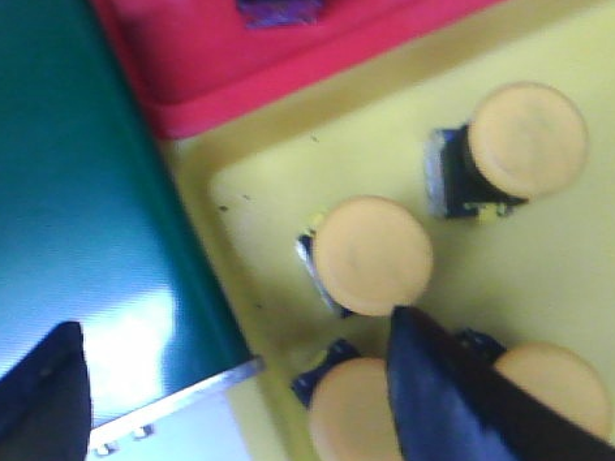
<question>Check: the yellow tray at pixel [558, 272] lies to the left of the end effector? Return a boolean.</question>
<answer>false</answer>
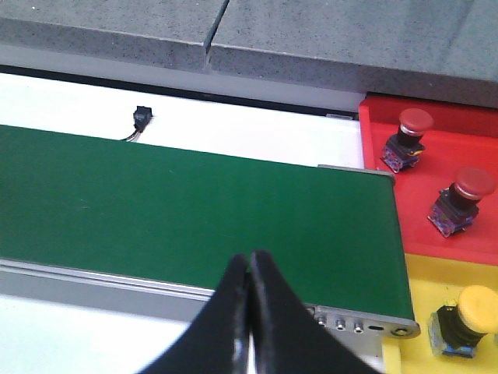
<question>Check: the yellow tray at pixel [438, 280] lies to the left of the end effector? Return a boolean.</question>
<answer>false</answer>
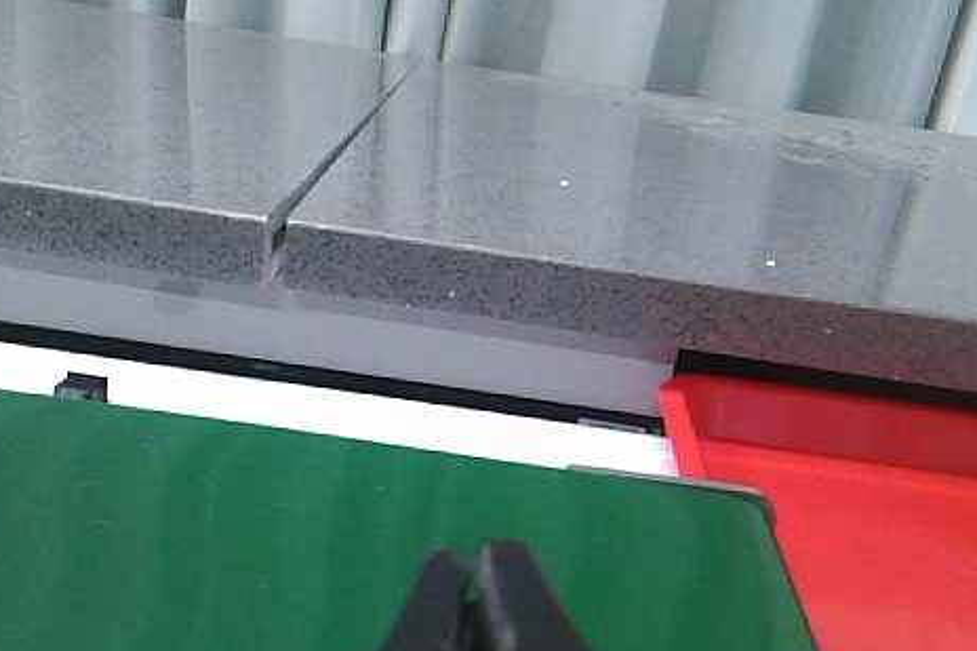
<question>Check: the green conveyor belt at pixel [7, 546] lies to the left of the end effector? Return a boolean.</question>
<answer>true</answer>
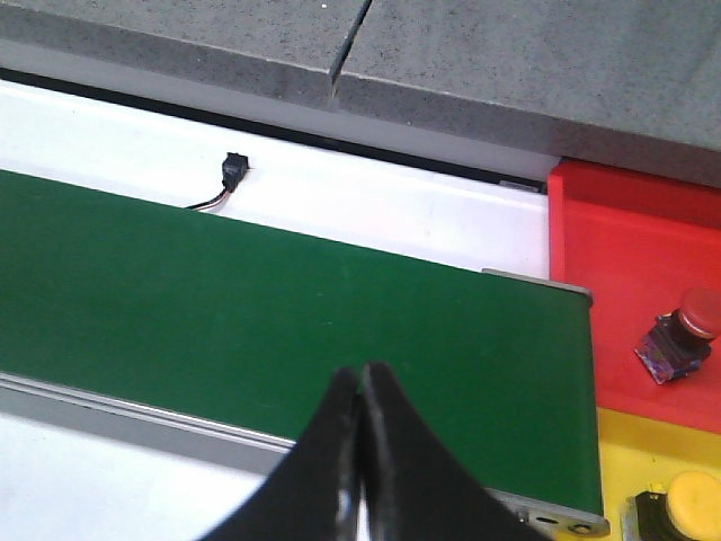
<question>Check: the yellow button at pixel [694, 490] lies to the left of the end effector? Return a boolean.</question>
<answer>false</answer>
